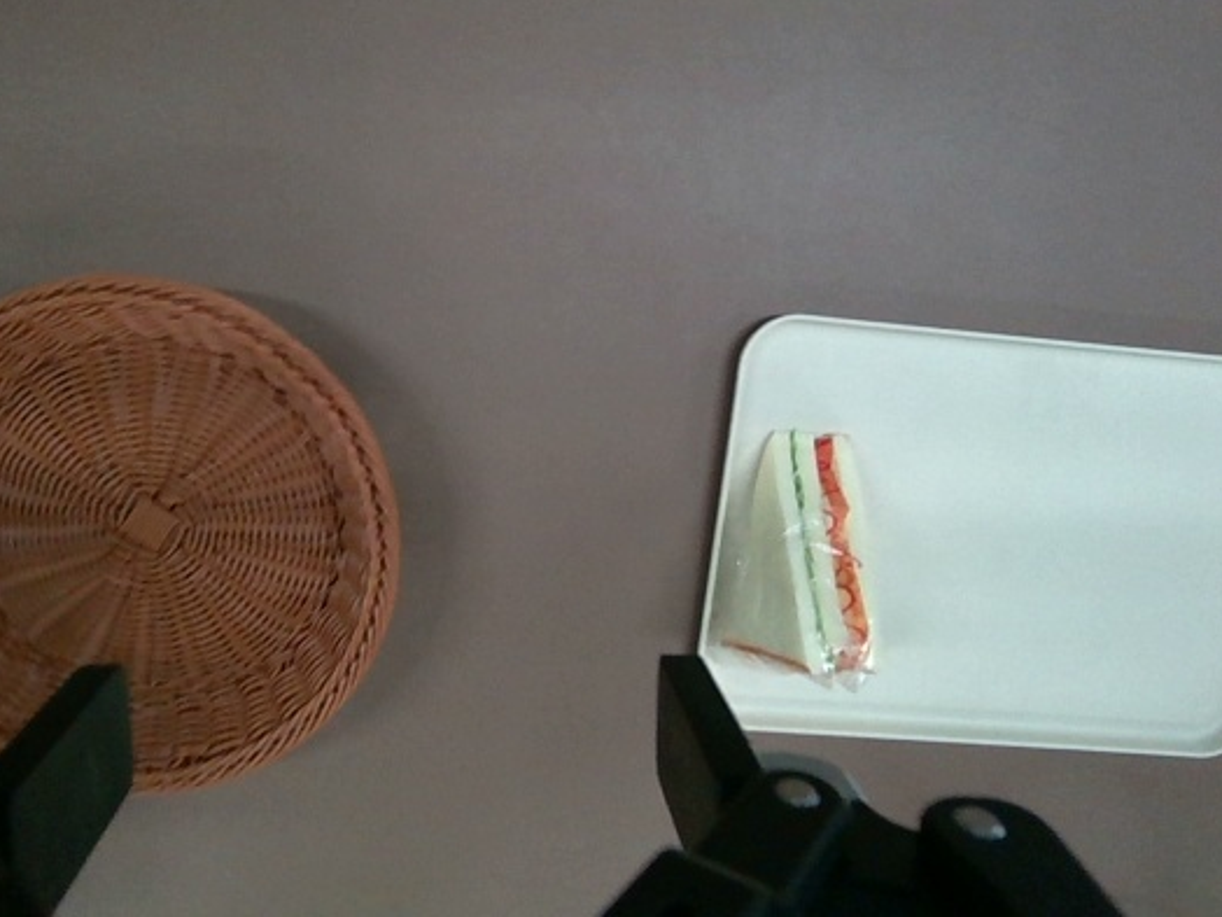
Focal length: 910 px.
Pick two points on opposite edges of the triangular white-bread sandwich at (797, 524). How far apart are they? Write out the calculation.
Physical span ≈ 13.9 cm
Opposite edges: (797, 432), (797, 666)
Apparent span = 666 - 432 = 234 px
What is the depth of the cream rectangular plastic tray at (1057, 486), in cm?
59.7
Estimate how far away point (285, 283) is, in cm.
52.3
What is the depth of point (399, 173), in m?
0.518
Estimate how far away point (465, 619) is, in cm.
56.3
